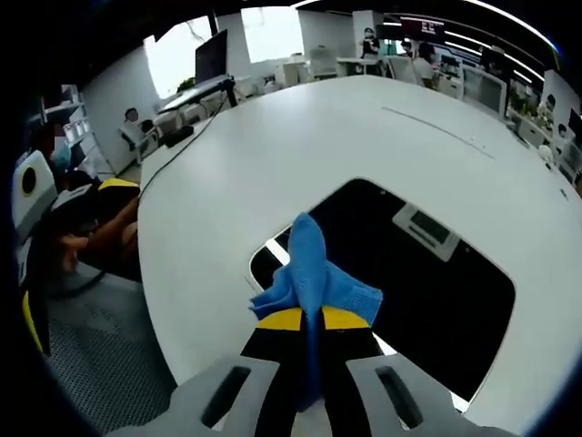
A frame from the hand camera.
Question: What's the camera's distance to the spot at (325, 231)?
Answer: about 17.0 cm

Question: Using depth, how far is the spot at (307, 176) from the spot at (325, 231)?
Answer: about 9.2 cm

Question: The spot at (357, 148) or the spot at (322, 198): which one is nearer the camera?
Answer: the spot at (322, 198)

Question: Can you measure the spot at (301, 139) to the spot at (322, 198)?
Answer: about 15.1 cm

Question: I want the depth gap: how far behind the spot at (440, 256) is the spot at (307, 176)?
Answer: about 9.9 cm

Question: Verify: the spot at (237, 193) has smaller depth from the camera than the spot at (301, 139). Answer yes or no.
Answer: yes

